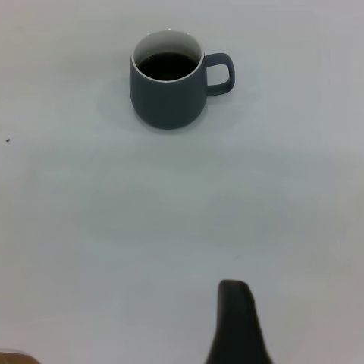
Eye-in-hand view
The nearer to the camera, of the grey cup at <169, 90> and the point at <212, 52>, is the grey cup at <169, 90>.
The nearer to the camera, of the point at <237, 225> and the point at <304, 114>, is the point at <237, 225>.
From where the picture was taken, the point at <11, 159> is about 549 mm away.
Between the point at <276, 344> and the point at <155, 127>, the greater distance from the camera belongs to the point at <155, 127>.
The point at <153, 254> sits 495 mm from the camera.
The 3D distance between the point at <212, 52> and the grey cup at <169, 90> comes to 166 mm.
